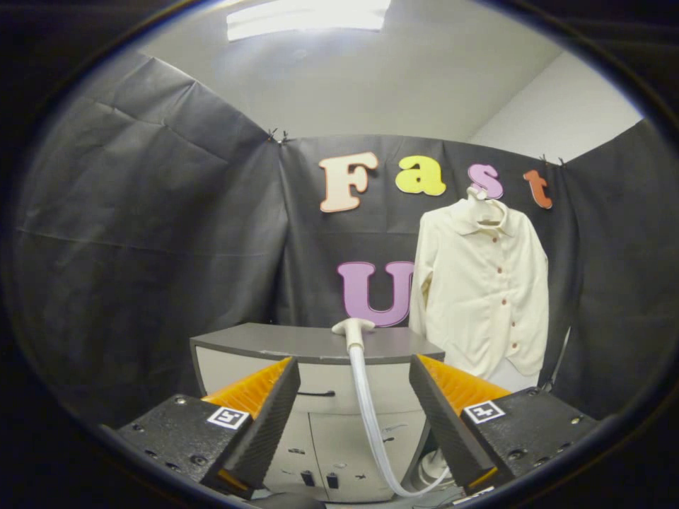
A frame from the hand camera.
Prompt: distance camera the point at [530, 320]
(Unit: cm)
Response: 45.9cm

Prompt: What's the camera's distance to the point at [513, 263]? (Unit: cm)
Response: 52.3cm

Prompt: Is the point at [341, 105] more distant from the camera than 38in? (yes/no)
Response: Yes

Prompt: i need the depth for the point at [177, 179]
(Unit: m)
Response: 0.506m

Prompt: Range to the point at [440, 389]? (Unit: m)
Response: 0.091m

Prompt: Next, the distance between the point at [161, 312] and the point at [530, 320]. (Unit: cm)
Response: 100.5cm

